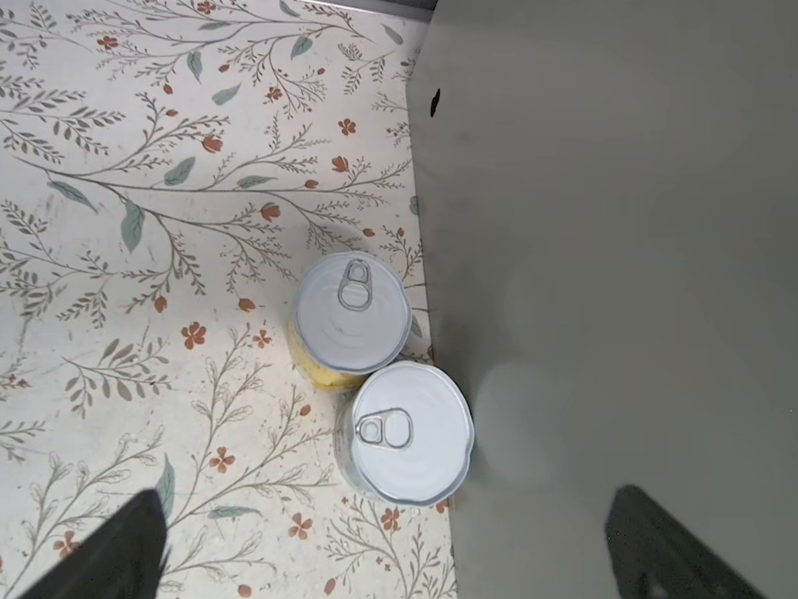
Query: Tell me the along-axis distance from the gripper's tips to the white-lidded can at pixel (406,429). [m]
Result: ~0.131 meters.
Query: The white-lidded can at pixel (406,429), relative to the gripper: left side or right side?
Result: Right.
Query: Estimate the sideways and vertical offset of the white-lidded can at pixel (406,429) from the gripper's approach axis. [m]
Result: Right: 0.014 meters, down: 0.114 meters.
